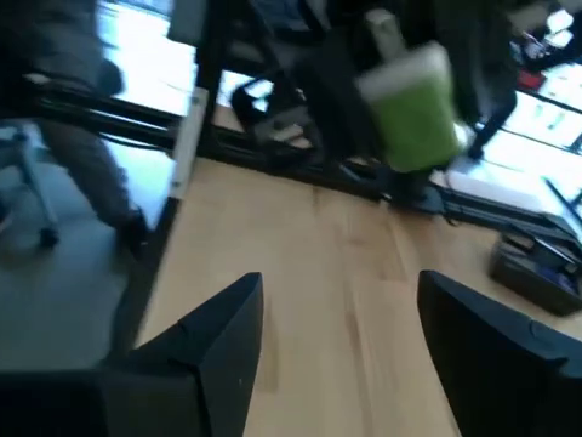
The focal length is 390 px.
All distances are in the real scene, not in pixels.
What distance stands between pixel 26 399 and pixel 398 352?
1.468ft

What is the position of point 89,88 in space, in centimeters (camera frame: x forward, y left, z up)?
(60.3, 30.1, 19.5)

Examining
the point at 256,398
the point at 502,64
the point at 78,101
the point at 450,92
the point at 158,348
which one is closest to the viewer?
the point at 158,348

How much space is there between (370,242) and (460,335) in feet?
1.635

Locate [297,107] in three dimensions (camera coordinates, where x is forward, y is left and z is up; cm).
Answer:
(21.4, -0.4, 6.0)

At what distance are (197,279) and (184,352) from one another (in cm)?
38.4

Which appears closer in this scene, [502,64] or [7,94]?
[502,64]

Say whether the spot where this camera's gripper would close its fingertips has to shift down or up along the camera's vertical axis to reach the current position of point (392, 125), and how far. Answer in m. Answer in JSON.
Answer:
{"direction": "up", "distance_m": 0.050}

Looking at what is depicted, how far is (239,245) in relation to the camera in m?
0.493

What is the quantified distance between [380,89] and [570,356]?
3.80 inches

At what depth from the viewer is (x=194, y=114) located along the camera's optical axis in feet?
1.733

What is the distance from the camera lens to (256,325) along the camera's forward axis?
0.312 ft

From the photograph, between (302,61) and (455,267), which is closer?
(302,61)

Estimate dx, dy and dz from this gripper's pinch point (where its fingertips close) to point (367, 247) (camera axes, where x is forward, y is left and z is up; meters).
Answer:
(0.455, -0.095, -0.022)

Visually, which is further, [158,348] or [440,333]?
[440,333]

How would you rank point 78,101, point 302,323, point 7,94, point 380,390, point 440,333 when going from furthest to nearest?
point 78,101
point 7,94
point 302,323
point 380,390
point 440,333

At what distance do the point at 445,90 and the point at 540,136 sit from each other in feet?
13.396

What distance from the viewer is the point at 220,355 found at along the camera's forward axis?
6.9 cm

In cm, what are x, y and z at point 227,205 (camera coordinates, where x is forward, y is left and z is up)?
(54.1, 8.5, 1.7)

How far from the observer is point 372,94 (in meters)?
0.131

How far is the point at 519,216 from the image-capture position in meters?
0.724

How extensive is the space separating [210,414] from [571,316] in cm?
69.1

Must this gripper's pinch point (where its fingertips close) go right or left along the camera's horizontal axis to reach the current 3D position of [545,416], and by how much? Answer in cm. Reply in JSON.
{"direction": "right", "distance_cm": 2.2}

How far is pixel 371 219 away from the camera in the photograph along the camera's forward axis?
618 mm

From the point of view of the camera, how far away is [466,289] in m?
0.088

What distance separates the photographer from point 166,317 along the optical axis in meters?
0.391

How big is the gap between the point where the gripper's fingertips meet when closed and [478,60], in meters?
0.120
